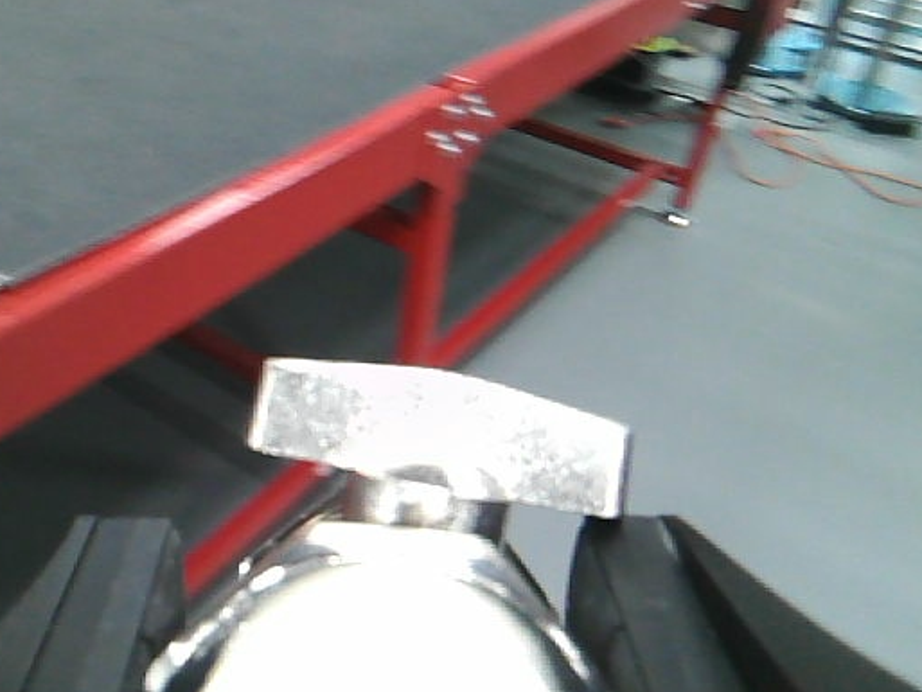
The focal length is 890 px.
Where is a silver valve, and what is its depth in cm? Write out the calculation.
Location: (444, 446)
Endpoints: (252, 424), (624, 476)
Size in pixels = √((624 - 252)² + (476 - 424)²) = 376 px
Physical size ≈ 5.3 cm
Depth = focal length × physical size / size in pixels = 890 × 5.3 / 376 = 12.5 cm
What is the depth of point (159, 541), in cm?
11.4
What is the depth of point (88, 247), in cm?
74.2
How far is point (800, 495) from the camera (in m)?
1.61
